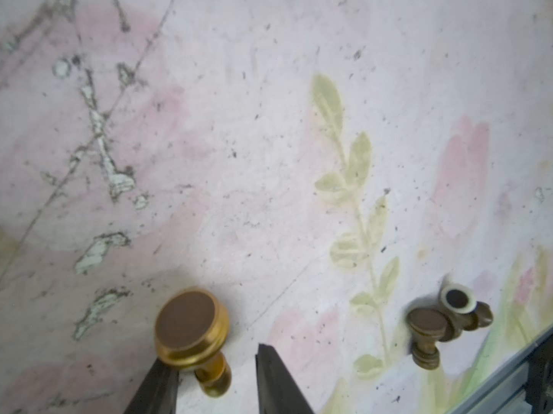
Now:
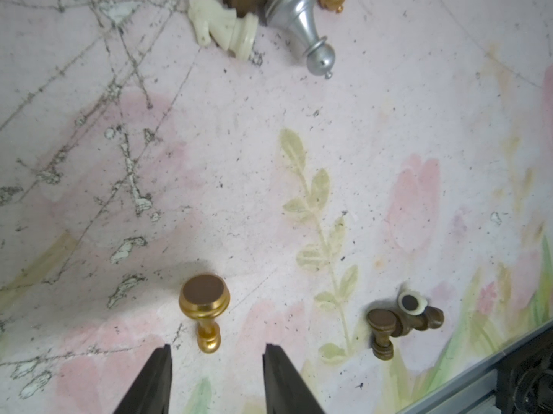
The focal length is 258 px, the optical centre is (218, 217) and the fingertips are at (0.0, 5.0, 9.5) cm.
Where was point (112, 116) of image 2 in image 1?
[63, 40]
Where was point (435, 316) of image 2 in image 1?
[484, 313]
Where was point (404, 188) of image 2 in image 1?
[452, 159]
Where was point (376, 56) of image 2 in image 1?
out of view
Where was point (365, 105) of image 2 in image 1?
[414, 48]
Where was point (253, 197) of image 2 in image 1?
[277, 171]
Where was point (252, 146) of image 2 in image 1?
[276, 97]
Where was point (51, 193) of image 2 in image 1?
out of view
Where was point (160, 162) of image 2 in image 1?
[144, 117]
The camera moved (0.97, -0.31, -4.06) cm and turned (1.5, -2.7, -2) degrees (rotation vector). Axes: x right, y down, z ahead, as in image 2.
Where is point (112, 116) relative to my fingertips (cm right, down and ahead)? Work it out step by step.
Match in image 1: (63, 40)
Lens distortion: small
Without the rotation = (63, 40) rotated by (-1.5, 2.7, 2) degrees = (87, 49)
Shift in y = 49 − 116 = -67 px
Pixels from centre = 49 − 217 = -168 px
Depth = (focal length × move down − pixels from centre × move ahead) / shift = (258 × (-0.31) − (-168) × (-4.06)) / (-67) = (-79.98 − 682.08) / (-67) = -762.06 / (-67) = 11.4 cm
Right of the camera ≈ -4.7 cm
Down from the camera ≈ -4.2 cm
Offset = (right, down, depth) − fingertips = (-4.7, -4.2, 11.4) − (0.0, 5.0, 9.5) = (-4.7, -9.2, 1.9) cm
Between the fingers? no
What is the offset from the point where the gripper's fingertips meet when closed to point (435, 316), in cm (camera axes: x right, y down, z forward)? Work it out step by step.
Match in image 1: (484, 313)
Lens distortion: small
Without the rotation = (484, 313) rotated by (-1.5, 2.7, 2) degrees = (510, 336)
Shift in x = 510 − 435 = 75 px
Pixels from centre = 510 − 218 = 292 px
Depth = (focal length × move right − pixels from centre × move ahead) / shift = (258 × 0.97 − 292 × (-4.06)) / 75 = (250.26 − (-1185.52)) / 75 = 1435.78 / 75 = 19.1 cm
Right of the camera ≈ 16.2 cm
Down from the camera ≈ 7.0 cm
Offset = (right, down, depth) − fingertips = (16.2, 7.0, 19.1) − (0.0, 5.0, 9.5) = (16.2, 2.0, 9.6) cm
Between the fingers? no
